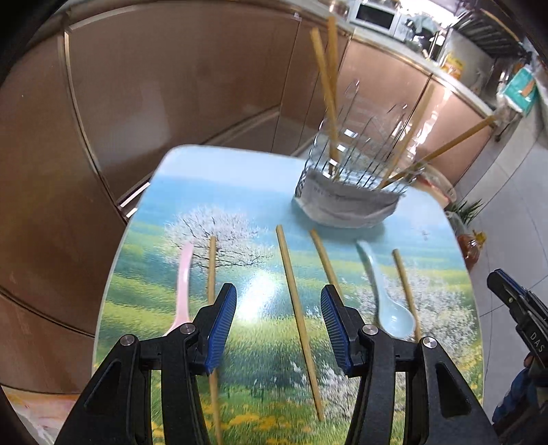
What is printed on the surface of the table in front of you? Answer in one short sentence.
It has a printed scene of blossoming trees and green grass under a blue sky.
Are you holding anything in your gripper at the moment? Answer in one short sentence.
No, the gripper doesn't appear to be holding anything.
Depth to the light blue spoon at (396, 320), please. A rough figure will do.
~20 cm.
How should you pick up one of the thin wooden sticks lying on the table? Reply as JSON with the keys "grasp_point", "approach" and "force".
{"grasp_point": "near the middle of the stick", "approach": "from above, with the fingers closing across its narrow width", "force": "gentle"}
